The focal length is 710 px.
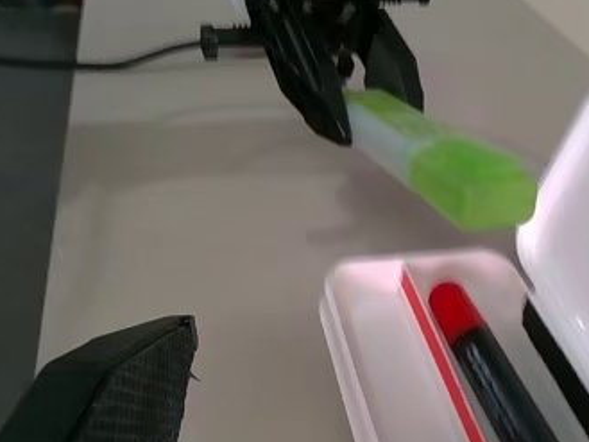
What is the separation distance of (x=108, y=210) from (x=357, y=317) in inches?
5.84

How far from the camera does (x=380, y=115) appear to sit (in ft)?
0.922

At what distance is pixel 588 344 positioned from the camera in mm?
263

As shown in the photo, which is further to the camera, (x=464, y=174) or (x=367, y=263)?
(x=367, y=263)

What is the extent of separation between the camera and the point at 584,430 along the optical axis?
24.4 centimetres

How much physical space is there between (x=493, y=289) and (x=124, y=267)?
0.169 m

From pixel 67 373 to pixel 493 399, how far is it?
19.9 centimetres

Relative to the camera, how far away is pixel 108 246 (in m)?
0.348

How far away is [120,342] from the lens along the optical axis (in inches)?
3.30

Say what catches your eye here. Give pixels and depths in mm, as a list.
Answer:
- slim red marker (516,428): 231 mm

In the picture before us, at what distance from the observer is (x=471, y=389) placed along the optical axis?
0.849 feet

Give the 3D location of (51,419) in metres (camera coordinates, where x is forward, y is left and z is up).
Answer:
(0.068, 0.023, -0.019)

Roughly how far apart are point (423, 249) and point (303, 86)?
0.339ft

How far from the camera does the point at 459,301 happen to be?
28.5cm

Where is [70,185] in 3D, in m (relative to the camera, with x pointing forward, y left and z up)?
(0.389, 0.117, 0.018)

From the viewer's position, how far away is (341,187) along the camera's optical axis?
39.1cm

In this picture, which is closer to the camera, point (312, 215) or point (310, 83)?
point (310, 83)

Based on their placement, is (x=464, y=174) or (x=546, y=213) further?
(x=546, y=213)
